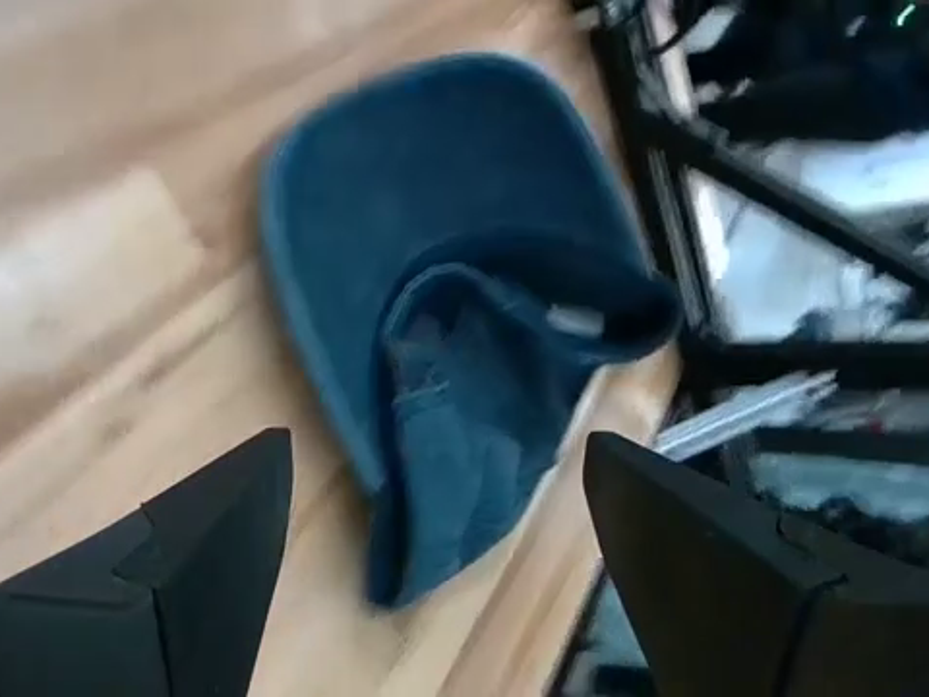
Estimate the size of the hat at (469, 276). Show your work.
Physical span ≈ 21.3 cm
Edge pixels: (405, 71), (535, 486)
Apparent span = √((535 − 405)² + (486 − 71)²) = 435 px
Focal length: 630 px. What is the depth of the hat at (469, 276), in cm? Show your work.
Depth = focal length × physical span / apparent span = 630 × 21.3 / 435 = 30.8 cm
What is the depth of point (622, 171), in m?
0.478
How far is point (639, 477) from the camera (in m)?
0.088
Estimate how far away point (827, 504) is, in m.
0.626
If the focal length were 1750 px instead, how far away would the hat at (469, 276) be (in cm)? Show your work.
Depth = focal length × physical span / apparent span = 1750 × 21.3 / 435 = 85.7 cm
